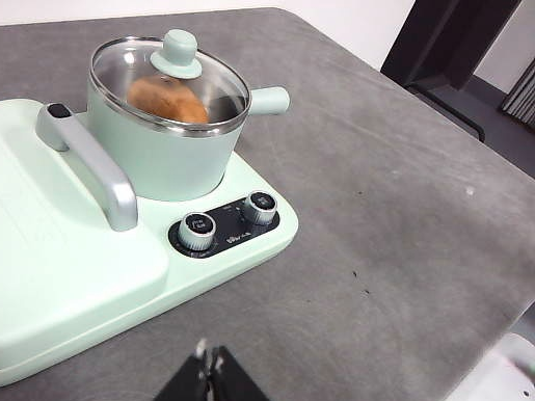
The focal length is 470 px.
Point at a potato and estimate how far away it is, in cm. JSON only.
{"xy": [168, 99], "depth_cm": 44.9}
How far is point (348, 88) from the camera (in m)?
0.891
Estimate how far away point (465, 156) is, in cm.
82.7
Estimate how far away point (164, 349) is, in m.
0.426
